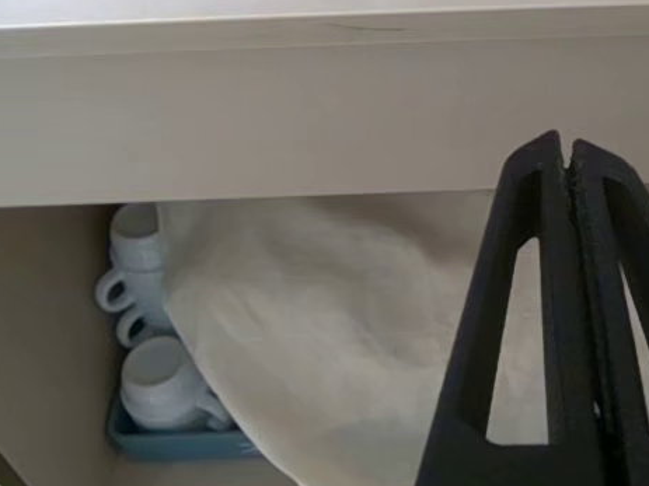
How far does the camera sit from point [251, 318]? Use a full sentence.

Point [251, 318] is at a depth of 705 mm.

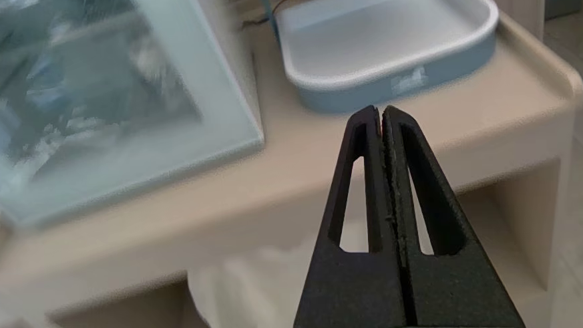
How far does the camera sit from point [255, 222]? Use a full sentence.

Point [255, 222] is at a depth of 600 mm.

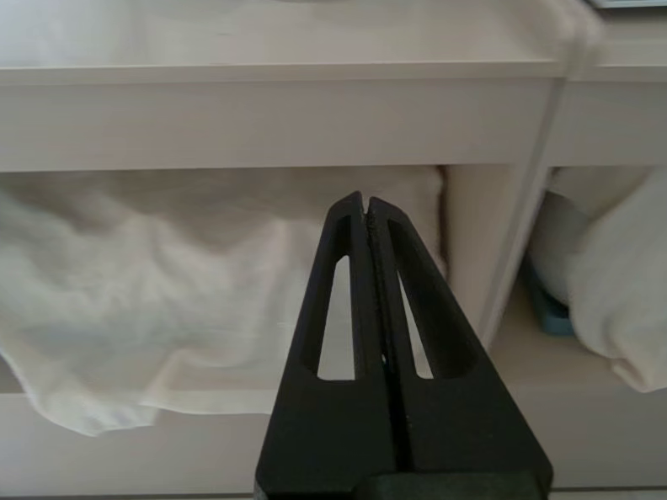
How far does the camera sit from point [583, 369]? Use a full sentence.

Point [583, 369] is at a depth of 810 mm.

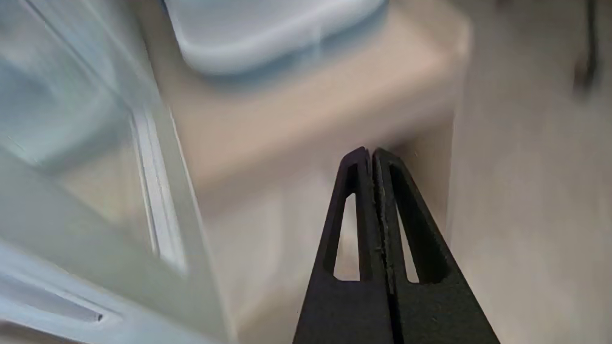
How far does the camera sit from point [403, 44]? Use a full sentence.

Point [403, 44] is at a depth of 628 mm.

